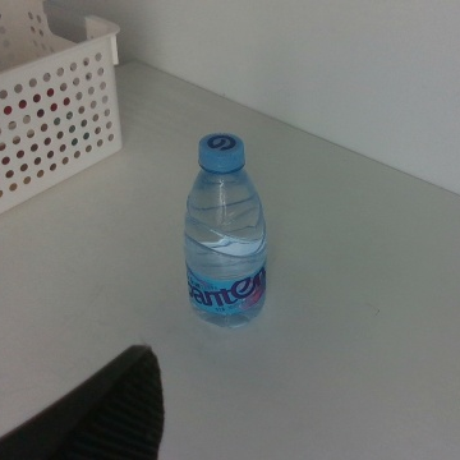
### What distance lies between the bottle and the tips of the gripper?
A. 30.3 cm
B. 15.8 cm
A. 30.3 cm

